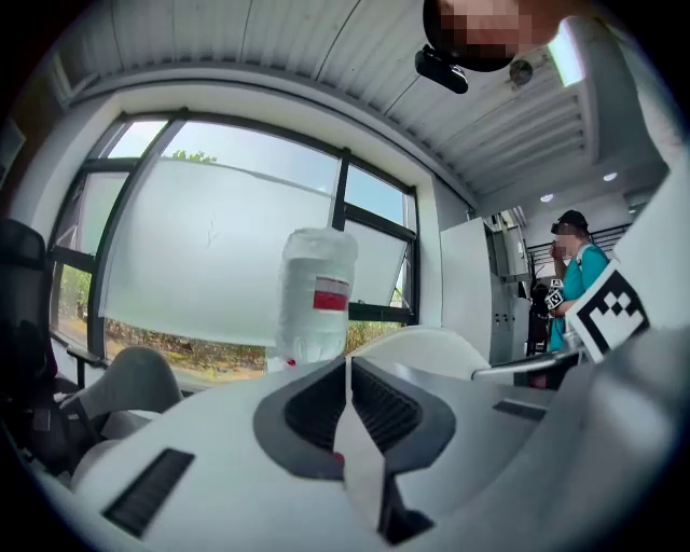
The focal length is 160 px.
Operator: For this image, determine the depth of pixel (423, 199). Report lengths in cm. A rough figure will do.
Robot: Estimated at 161 cm.
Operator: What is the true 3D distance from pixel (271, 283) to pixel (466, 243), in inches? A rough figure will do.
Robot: Close to 60 in.
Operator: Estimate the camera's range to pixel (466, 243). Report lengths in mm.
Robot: 1127 mm from the camera.
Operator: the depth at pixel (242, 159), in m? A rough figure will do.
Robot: I'd estimate 1.01 m.
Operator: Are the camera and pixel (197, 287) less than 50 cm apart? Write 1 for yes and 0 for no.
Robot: 0
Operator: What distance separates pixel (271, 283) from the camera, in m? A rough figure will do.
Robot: That's 1.05 m.
